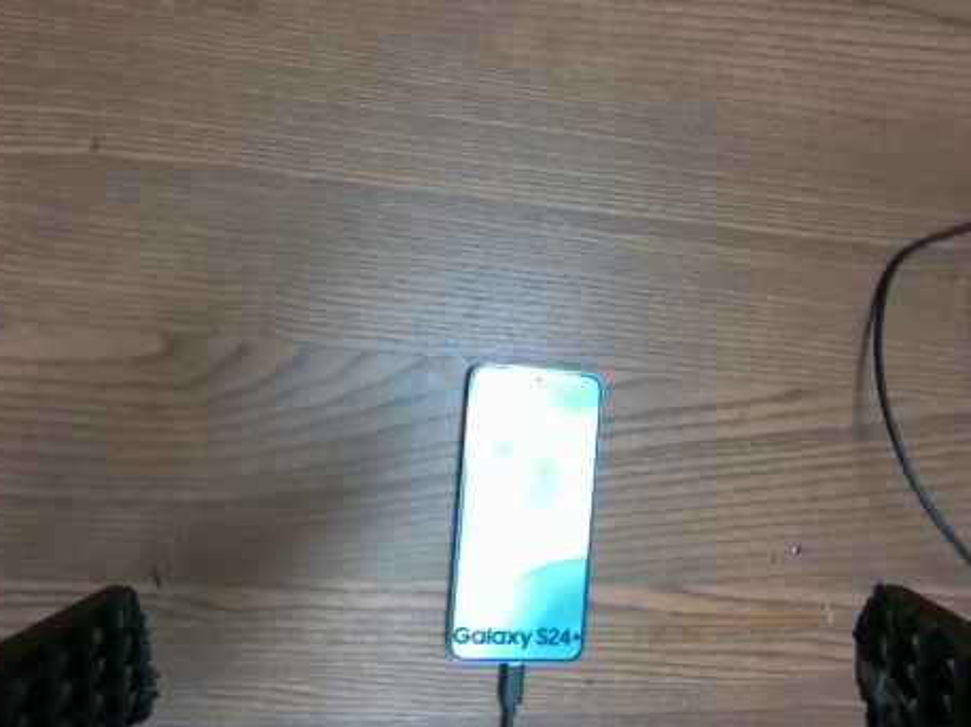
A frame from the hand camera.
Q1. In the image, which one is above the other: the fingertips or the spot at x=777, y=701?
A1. The fingertips.

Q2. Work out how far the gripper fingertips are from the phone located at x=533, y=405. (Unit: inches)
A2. 11.1 inches.

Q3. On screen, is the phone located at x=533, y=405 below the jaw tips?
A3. No.

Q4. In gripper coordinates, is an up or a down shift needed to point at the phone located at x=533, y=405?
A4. Down.

